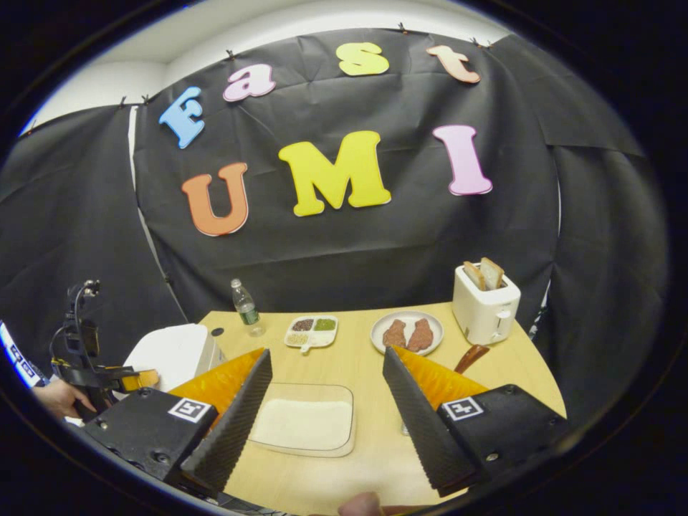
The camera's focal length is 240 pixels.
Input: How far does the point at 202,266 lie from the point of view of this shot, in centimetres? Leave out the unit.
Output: 89.9
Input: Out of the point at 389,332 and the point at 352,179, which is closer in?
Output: point at 389,332
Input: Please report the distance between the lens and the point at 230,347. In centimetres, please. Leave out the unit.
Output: 64.3
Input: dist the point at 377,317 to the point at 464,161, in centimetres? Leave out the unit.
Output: 70.7
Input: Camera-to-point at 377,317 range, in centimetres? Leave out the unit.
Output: 72.3
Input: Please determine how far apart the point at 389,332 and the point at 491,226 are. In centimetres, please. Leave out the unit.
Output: 59.2
